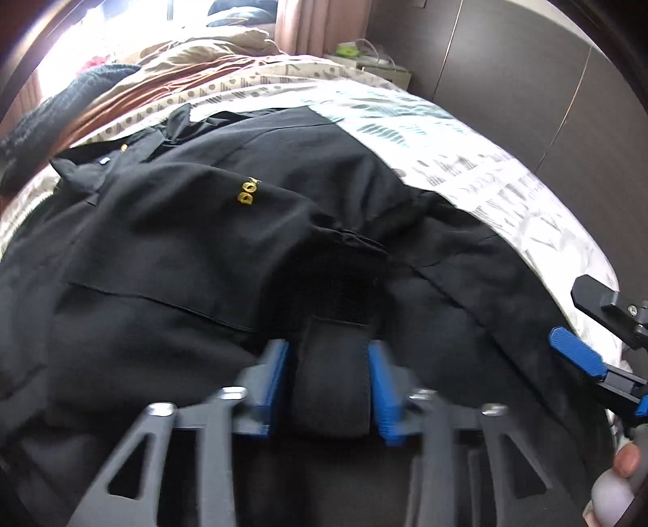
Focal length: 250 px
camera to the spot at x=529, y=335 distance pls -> Approx. 0.121 m
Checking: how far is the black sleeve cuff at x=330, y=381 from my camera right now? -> Approx. 0.099 m
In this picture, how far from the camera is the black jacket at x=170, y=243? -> Approx. 0.107 m
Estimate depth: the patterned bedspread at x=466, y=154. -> Approx. 0.287 m
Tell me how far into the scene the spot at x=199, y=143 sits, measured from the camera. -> Approx. 0.187 m
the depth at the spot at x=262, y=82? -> Approx. 0.367 m
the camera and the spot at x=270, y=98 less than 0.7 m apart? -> Yes
